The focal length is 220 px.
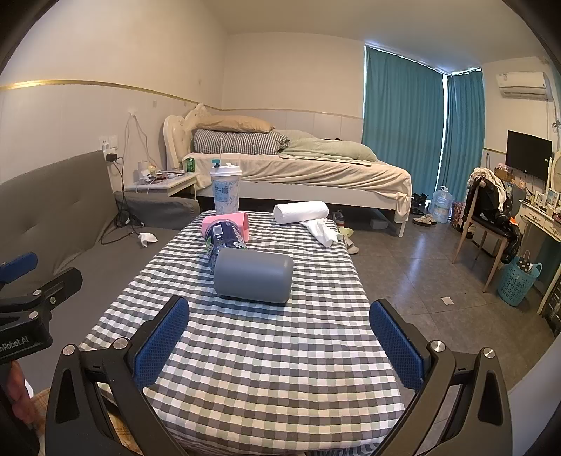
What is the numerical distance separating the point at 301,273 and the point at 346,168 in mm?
1446

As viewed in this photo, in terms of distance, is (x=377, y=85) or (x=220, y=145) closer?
(x=220, y=145)

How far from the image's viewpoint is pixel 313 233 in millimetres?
503

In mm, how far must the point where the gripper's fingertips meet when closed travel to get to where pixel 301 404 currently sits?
133

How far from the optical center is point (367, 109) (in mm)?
2658

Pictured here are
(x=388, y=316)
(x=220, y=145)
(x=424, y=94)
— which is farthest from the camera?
(x=424, y=94)

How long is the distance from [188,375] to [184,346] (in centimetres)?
4.3

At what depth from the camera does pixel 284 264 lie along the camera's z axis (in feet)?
0.905

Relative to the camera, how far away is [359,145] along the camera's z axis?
6.761 ft

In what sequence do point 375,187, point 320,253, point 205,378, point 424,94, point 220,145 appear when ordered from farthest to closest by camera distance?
point 424,94 → point 220,145 → point 375,187 → point 320,253 → point 205,378

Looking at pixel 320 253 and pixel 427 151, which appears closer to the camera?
pixel 320 253

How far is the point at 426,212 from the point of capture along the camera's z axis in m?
2.654

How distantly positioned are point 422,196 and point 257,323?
12.127 ft

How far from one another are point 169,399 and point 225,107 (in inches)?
134.32

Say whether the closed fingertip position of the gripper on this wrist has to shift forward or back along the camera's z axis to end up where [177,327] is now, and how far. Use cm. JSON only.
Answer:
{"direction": "back", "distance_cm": 3.8}

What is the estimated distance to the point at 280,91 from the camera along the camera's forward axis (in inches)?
103.92

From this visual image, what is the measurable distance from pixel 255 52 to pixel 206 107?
127.5cm

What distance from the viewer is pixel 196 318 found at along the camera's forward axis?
26.0 cm

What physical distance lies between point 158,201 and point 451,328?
1.653 m

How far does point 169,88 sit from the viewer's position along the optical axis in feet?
4.674

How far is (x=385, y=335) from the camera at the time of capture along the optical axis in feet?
0.283

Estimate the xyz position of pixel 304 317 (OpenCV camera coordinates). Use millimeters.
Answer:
(33, 110, 275)

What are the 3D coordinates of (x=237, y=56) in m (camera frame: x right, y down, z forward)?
(-0.644, -2.718, 2.397)

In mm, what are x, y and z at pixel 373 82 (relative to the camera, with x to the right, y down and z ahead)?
(1430, -2338, 2448)

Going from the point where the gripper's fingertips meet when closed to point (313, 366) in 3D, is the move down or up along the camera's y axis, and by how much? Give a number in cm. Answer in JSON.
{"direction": "down", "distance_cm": 10.7}

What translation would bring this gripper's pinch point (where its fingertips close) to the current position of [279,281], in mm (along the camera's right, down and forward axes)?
(-2, 20, 138)

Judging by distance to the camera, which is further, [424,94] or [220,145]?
[424,94]
